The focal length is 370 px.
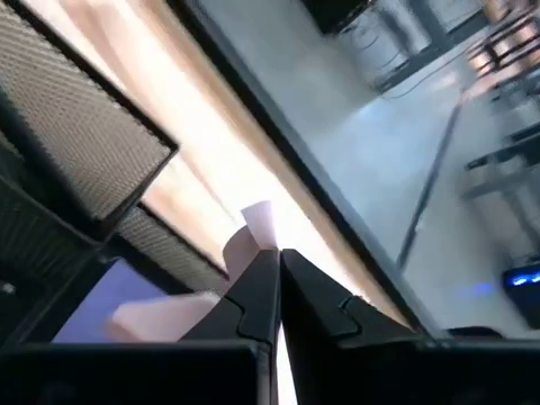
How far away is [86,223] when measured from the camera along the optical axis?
0.630ft

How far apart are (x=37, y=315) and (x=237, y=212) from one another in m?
0.156

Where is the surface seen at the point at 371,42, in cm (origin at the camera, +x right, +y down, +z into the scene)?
(79.4, -126.2, 292.7)

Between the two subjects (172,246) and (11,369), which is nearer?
(11,369)

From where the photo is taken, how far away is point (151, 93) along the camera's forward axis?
26.9cm

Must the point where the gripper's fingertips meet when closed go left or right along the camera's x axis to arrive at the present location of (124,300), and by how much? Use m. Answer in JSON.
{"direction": "left", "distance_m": 0.083}

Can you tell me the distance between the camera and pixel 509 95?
3465 millimetres

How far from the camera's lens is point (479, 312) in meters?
2.716

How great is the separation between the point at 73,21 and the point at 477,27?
338.9 centimetres

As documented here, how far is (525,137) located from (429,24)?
137.5 cm

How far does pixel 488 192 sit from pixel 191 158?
3912 millimetres

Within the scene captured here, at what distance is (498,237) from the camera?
3.523 meters

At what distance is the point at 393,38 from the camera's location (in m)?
3.079

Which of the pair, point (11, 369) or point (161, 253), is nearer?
point (11, 369)

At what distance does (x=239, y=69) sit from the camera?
334 millimetres

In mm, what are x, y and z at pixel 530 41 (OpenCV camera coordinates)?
(2065, -1287, 3038)

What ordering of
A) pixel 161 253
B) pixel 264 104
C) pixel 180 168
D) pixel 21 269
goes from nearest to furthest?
pixel 21 269 < pixel 161 253 < pixel 180 168 < pixel 264 104

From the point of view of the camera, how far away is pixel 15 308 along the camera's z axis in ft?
0.524

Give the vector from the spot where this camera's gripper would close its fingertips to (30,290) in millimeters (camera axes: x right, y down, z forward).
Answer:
(-118, 24, 57)

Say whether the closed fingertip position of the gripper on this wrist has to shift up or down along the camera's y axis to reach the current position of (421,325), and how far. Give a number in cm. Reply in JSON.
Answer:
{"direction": "down", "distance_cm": 11.6}

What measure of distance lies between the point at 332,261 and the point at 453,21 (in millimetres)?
3303

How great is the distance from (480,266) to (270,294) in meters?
3.459

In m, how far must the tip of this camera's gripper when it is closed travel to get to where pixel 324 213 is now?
0.264

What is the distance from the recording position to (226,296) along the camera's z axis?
75 millimetres

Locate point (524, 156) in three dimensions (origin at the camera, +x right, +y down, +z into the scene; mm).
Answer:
(2322, -417, 3486)

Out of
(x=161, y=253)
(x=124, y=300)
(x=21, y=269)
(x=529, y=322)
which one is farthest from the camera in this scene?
(x=529, y=322)
